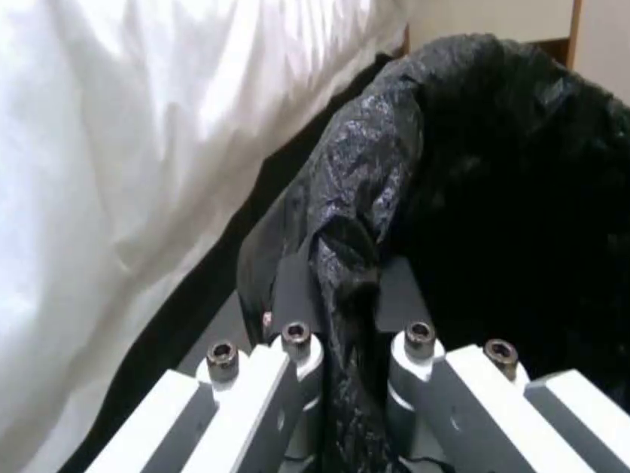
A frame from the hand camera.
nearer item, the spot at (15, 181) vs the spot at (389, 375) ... The spot at (389, 375)
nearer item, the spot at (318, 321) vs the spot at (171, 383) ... The spot at (171, 383)
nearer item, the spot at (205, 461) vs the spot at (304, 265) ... The spot at (205, 461)
